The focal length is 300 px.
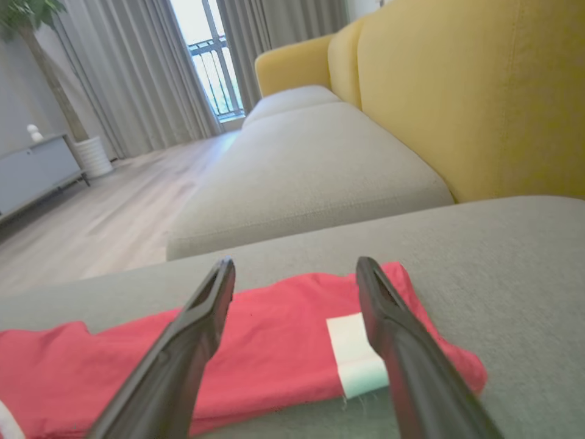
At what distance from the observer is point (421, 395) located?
0.059m

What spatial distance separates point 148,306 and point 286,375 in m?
0.192

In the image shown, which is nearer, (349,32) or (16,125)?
(349,32)

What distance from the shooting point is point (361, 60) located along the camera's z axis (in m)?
1.301

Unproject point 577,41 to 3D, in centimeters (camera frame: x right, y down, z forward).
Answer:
(35.6, -22.3, 37.1)

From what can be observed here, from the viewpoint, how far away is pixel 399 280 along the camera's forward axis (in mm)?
209

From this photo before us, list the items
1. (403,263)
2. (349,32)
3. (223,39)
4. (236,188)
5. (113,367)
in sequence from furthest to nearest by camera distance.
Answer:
(223,39) > (349,32) > (236,188) > (403,263) > (113,367)

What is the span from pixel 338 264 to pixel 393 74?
0.746 m

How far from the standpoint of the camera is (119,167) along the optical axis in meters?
3.309

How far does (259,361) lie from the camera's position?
20.0 centimetres

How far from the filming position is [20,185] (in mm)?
2089

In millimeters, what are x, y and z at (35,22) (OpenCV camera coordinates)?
(-2222, -1702, 2585)

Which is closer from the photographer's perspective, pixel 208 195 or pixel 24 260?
pixel 208 195

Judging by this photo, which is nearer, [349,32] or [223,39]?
[349,32]

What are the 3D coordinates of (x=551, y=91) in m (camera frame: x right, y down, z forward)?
(0.344, -0.171, 0.400)

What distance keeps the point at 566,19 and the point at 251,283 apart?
0.491 m

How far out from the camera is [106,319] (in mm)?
302

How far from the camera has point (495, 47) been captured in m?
0.417

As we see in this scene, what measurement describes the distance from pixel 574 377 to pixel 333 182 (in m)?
0.447

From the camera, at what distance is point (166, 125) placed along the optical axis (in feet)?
11.890

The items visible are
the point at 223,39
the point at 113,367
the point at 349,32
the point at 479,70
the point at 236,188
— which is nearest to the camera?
the point at 113,367

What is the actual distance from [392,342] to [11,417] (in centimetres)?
26.5

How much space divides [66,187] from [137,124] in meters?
1.098
